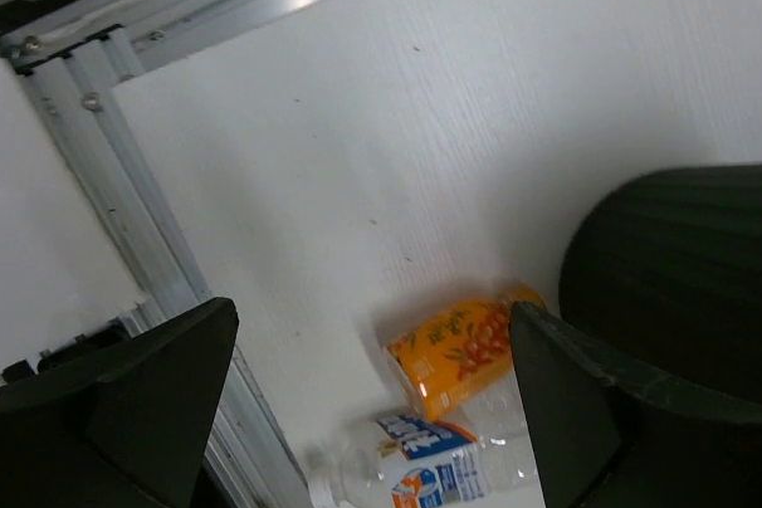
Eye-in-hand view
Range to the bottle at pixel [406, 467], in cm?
34.7
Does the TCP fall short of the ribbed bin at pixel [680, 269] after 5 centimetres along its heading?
yes
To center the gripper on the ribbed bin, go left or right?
right
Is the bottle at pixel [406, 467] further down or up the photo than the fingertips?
down
